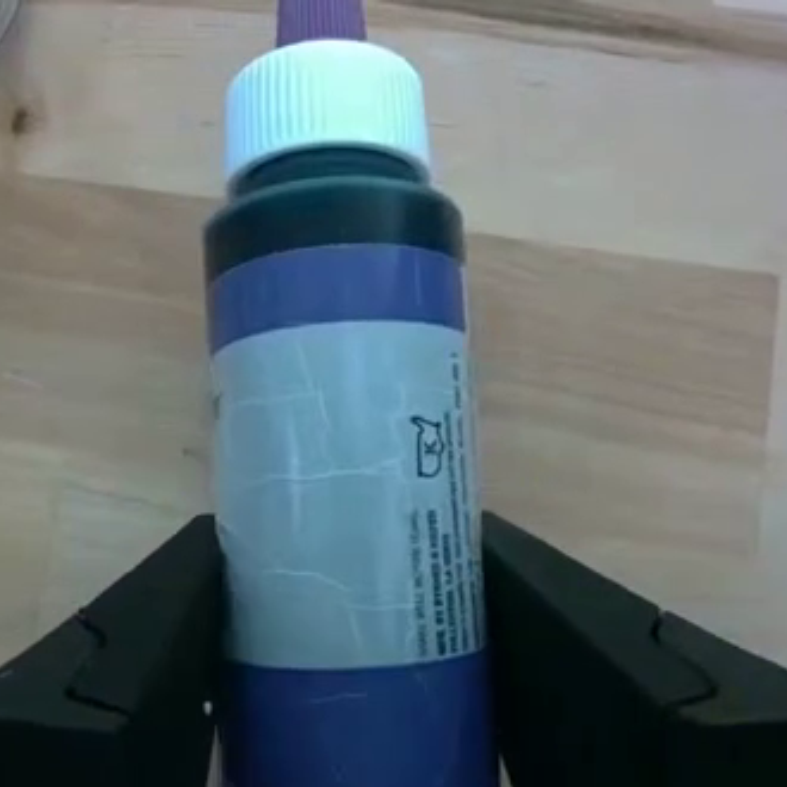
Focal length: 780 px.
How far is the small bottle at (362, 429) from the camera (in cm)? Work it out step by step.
Actual span ≈ 3.1 cm
Edges: (215, 439), (472, 423)
Span in the image = √((472 - 215)² + (439 - 423)²) = 257 px
Depth = focal length · actual span / span in the image = 780 · 3.1 / 257 = 9.4 cm
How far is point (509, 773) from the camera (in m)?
0.09
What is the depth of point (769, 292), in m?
0.13
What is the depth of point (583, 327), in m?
0.13
